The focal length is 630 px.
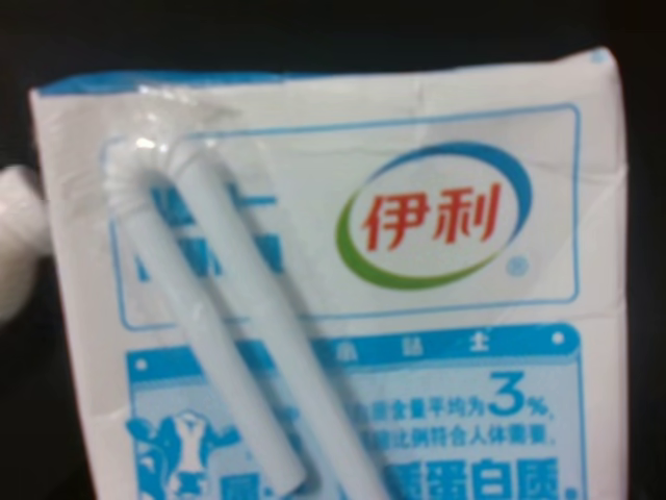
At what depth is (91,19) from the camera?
341 millimetres

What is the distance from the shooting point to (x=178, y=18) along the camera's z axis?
0.344m

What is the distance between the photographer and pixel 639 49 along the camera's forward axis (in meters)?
0.357
